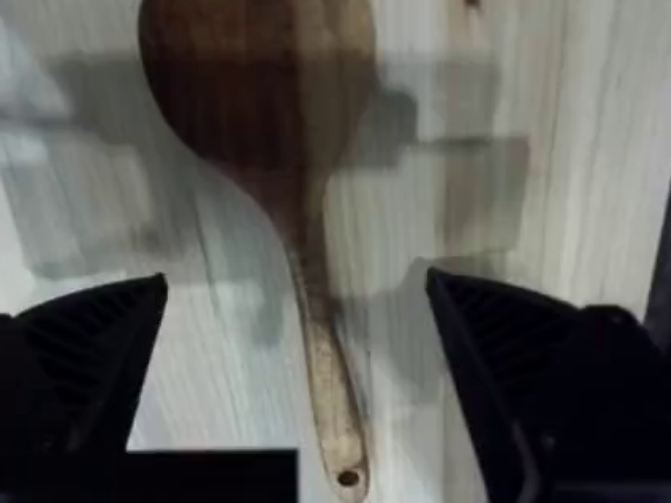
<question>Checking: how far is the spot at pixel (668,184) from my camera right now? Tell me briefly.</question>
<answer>Depth: 222 millimetres.</answer>
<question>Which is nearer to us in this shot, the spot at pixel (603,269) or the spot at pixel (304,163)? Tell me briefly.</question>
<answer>The spot at pixel (304,163) is nearer the lens.</answer>
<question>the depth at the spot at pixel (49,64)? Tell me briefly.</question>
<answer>171 millimetres from the camera.</answer>
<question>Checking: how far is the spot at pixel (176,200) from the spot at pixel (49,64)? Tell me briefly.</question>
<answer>They're about 58 millimetres apart.</answer>
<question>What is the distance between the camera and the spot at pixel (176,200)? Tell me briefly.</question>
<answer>Close to 197 millimetres.</answer>
